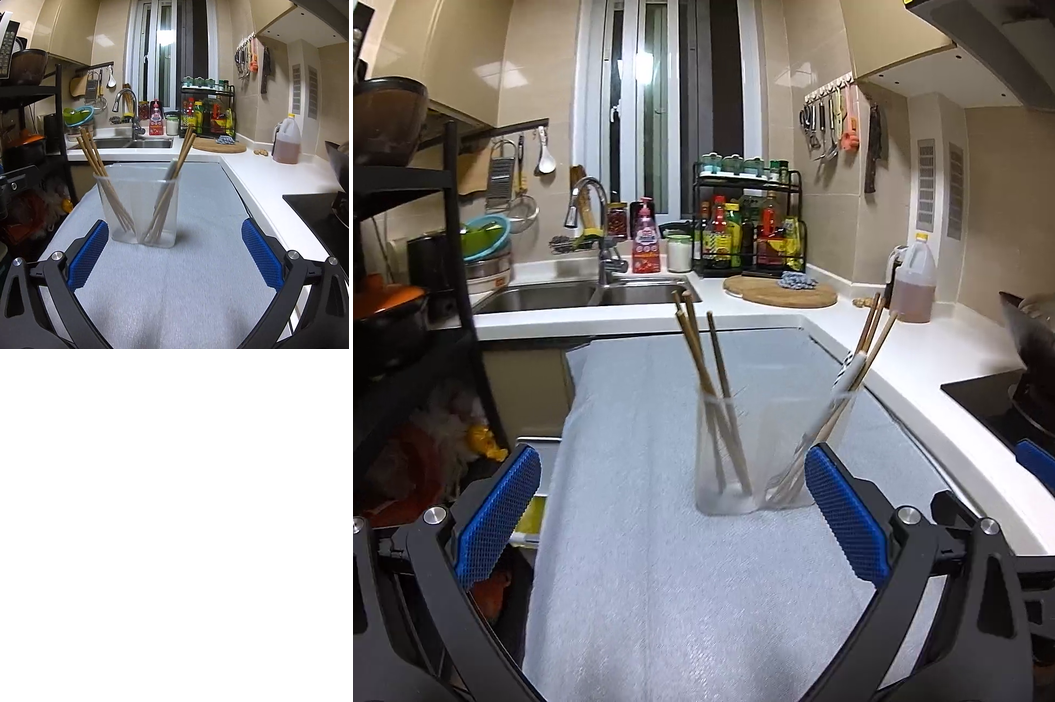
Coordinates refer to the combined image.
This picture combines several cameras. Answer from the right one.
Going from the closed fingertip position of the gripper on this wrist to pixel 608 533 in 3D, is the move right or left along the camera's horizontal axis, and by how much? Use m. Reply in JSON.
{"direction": "left", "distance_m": 0.081}

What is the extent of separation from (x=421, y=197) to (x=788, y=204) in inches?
46.68

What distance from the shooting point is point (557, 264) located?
116.7cm

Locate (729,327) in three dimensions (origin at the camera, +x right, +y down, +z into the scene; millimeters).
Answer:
(60, -55, 777)

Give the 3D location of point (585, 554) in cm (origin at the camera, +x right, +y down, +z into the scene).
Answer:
(-11.0, 19.6, 26.1)

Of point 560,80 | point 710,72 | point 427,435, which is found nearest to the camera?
point 427,435

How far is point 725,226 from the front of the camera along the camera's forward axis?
3.595ft

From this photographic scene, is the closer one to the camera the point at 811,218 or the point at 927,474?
the point at 927,474

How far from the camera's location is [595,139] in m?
1.107

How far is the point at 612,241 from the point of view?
3.416 ft

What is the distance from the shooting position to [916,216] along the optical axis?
0.818 m

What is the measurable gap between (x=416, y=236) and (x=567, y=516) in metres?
1.073

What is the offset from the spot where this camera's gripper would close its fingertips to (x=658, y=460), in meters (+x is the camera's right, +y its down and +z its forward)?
(-0.044, 0.102, 0.267)

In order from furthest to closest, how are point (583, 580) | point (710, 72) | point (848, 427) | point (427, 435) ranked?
point (710, 72) > point (427, 435) > point (848, 427) > point (583, 580)

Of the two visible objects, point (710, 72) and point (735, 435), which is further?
point (710, 72)

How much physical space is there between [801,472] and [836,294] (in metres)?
0.793

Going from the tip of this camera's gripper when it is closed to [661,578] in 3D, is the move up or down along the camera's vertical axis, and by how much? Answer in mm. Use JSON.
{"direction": "down", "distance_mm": 170}

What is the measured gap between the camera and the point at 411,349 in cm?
46.9

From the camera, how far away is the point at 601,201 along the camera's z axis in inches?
38.64

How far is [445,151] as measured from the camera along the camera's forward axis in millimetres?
443

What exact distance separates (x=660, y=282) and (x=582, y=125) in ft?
2.468

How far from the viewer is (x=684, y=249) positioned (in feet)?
3.867

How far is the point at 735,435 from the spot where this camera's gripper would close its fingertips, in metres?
0.167

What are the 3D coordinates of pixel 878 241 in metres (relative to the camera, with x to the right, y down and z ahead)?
(0.533, -0.327, 0.865)

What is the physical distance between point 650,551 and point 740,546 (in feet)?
0.289

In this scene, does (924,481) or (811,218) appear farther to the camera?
(811,218)

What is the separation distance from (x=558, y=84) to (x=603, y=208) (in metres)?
0.613
